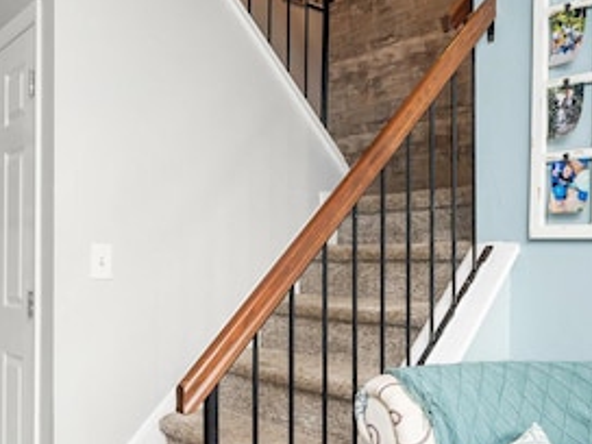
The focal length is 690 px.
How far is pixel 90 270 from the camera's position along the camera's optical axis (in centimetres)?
232

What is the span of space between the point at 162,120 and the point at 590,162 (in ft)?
4.80

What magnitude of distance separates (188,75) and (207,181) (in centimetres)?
41

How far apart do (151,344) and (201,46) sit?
46.2 inches

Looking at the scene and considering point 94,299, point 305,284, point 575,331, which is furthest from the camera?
point 305,284

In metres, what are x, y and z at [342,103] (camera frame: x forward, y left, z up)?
(4.00, -0.25, 0.66)

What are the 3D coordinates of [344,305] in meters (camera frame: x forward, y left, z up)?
(2.48, -0.17, -0.31)

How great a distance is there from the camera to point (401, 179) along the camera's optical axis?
3601mm

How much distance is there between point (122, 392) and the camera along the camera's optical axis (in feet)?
7.84

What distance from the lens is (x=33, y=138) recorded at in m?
2.38

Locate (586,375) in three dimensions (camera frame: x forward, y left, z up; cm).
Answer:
(170, -70, -38)

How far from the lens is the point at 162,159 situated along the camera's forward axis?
256cm

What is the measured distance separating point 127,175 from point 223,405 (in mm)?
916

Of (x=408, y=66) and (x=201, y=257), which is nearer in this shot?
(x=201, y=257)

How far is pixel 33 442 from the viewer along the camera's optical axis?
230 cm

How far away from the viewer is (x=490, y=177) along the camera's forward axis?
2161 mm

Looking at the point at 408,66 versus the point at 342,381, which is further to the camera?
the point at 408,66

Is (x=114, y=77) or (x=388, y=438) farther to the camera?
(x=114, y=77)

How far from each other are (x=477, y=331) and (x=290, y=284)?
27.6 inches

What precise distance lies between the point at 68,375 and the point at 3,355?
20.4 inches

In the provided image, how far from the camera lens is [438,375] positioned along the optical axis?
1.59m

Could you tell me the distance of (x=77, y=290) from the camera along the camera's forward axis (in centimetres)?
228

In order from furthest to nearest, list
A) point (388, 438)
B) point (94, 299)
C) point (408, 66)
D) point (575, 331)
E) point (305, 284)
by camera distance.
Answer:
point (408, 66) → point (305, 284) → point (94, 299) → point (575, 331) → point (388, 438)
